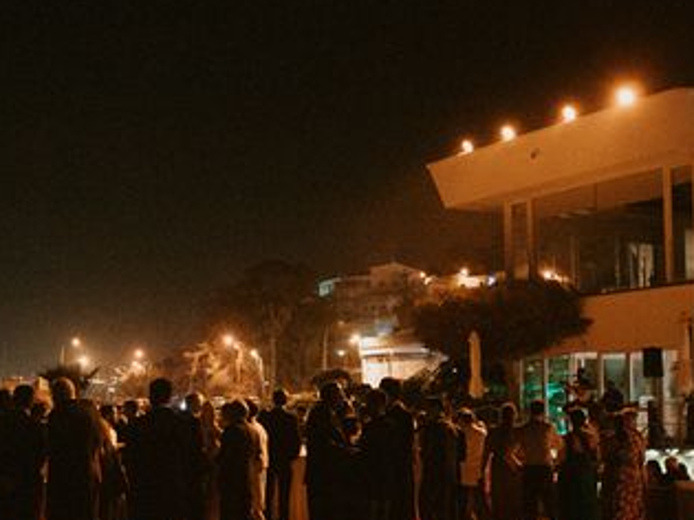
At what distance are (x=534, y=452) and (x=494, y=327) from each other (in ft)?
63.0

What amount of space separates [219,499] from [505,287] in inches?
785

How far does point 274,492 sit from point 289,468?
1.98 feet

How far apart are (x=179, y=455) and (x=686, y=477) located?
6293 mm

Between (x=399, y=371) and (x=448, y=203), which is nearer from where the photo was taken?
(x=448, y=203)

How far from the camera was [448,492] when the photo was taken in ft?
38.6

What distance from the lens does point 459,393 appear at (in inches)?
1211

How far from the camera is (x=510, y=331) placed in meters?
30.6

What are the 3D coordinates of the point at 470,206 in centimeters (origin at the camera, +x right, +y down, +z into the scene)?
(362, -157, 3494)

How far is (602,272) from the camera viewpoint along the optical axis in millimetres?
34636

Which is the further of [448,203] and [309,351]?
[309,351]

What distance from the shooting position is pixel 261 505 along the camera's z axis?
1243cm

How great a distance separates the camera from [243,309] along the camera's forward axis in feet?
238

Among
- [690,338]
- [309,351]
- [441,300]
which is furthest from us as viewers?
[309,351]

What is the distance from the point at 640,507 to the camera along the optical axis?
12163 millimetres

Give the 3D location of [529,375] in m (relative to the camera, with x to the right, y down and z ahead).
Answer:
(5.19, 3.29, 33.65)

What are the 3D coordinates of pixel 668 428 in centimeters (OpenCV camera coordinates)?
(801, 420, 2941)

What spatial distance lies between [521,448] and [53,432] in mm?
4573

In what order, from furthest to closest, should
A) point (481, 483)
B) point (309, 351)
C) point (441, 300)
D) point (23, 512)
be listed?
point (309, 351) → point (441, 300) → point (481, 483) → point (23, 512)

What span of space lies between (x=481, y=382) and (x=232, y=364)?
61.2ft

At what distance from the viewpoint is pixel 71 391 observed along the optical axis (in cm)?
1066

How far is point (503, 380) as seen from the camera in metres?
32.3
